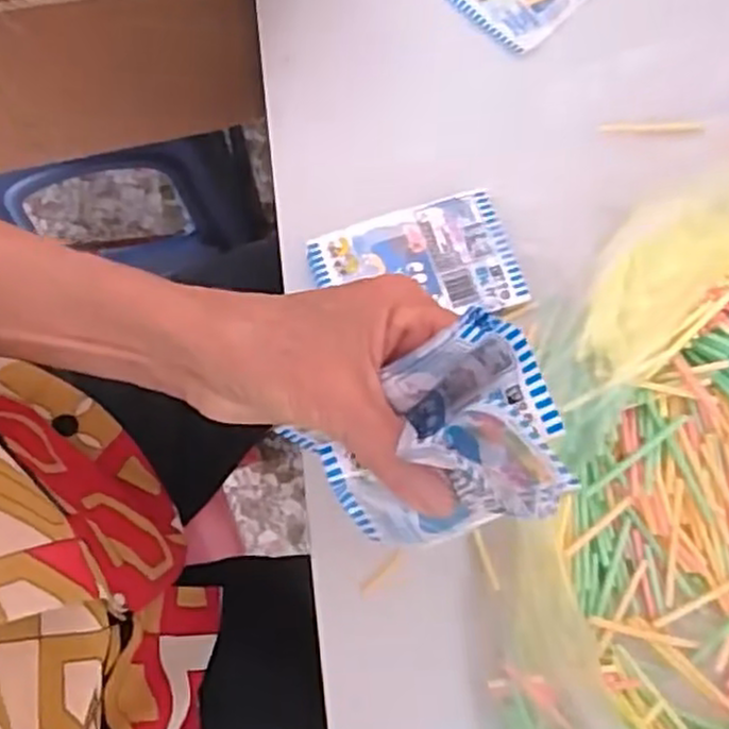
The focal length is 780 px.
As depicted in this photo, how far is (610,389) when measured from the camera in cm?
39.9

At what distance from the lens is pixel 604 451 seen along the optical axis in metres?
0.400

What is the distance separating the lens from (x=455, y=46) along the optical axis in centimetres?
48.3

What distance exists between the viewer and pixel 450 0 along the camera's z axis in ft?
1.595

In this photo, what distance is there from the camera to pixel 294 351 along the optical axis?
10.93 inches

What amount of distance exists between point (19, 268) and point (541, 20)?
13.86 inches

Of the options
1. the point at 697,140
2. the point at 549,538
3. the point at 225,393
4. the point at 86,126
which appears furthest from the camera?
the point at 86,126

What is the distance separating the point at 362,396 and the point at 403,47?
0.301 m

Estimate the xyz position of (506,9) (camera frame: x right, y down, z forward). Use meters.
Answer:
(0.087, -0.221, 0.481)

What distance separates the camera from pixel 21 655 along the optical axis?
30.1 centimetres

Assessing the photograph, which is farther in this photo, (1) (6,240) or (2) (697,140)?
(2) (697,140)

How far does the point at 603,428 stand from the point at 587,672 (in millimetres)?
111

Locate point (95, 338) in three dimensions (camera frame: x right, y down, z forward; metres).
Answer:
(-0.109, -0.011, 0.307)

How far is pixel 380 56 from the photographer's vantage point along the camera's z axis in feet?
1.613

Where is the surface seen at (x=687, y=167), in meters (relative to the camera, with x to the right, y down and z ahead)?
(0.174, -0.109, 0.436)

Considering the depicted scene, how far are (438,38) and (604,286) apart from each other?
19.6 cm

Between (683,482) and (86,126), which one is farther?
(86,126)

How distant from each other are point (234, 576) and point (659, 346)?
0.362 metres

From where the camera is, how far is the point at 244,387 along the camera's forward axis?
28.5cm

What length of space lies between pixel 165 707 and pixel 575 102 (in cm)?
41.2

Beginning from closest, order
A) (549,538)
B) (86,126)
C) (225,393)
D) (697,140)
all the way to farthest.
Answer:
(225,393)
(549,538)
(697,140)
(86,126)

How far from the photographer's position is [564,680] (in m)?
0.369

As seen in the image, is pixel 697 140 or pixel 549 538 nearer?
pixel 549 538
